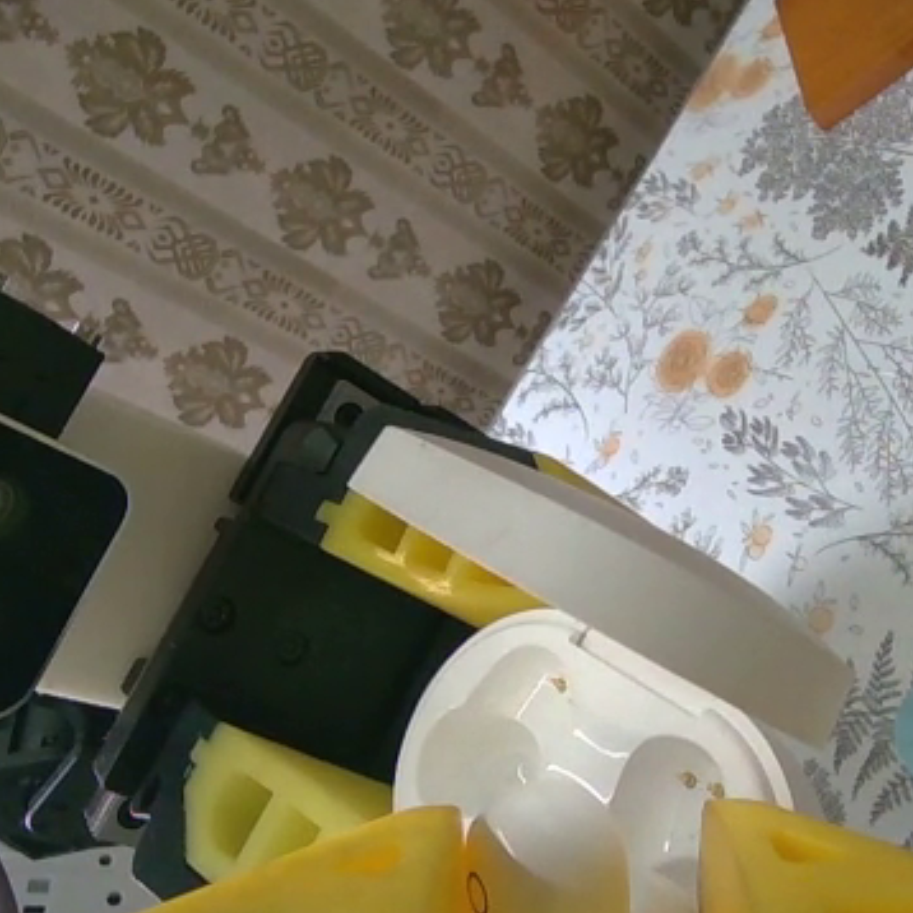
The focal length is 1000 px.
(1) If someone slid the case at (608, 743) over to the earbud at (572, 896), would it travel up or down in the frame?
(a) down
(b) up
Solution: a
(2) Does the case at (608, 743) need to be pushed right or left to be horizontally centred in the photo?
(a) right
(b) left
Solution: b
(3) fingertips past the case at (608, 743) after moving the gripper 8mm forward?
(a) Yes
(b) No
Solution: b
